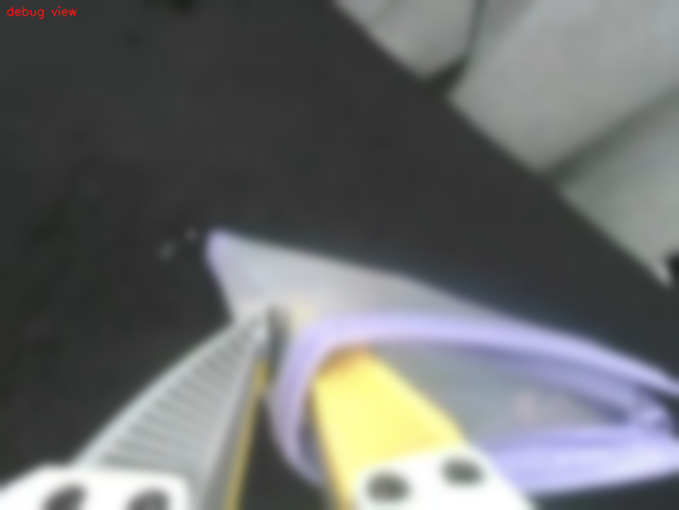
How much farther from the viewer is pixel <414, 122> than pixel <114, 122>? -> 3 inches
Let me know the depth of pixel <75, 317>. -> 10 inches
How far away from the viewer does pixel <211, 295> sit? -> 11 inches
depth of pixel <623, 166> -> 19 inches
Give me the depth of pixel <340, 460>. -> 3 inches
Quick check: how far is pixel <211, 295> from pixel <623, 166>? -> 17 inches
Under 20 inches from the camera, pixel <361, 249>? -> Yes
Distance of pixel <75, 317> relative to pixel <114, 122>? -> 5 inches
